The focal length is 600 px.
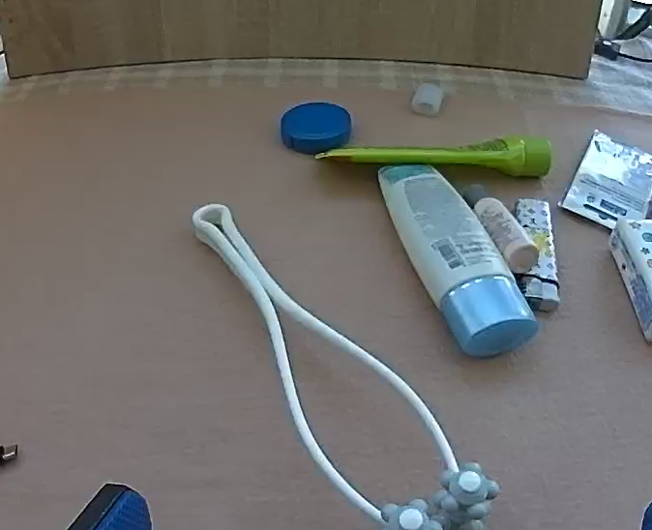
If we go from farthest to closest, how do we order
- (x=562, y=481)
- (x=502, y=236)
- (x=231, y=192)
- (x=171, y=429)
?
(x=231, y=192) > (x=502, y=236) > (x=171, y=429) > (x=562, y=481)

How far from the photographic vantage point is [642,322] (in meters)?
0.295

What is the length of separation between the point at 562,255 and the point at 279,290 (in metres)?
0.172

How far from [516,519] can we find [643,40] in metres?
0.534

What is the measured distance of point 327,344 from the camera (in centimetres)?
30.1

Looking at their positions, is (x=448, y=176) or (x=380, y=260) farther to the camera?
(x=448, y=176)

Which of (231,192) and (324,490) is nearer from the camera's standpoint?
(324,490)

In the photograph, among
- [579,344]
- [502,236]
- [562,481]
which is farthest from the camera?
[502,236]

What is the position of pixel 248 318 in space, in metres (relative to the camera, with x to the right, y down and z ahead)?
(-0.041, 0.028, 0.314)

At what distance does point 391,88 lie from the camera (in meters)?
0.467

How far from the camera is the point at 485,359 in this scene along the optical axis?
11.49 inches

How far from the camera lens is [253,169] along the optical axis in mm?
398

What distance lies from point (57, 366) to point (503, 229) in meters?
0.256

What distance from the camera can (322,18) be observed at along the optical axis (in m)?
0.480

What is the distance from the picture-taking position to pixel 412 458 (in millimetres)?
258

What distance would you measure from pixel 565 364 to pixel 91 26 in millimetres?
482

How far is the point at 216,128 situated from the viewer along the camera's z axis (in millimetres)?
433

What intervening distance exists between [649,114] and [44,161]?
500 mm

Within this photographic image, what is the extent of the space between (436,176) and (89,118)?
289 millimetres

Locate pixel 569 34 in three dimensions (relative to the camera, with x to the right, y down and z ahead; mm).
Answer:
(206, -207, 464)

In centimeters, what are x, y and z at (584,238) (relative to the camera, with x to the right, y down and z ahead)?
(16.1, -1.9, 34.9)

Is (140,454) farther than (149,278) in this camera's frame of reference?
No

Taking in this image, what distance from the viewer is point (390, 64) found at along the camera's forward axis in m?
0.498
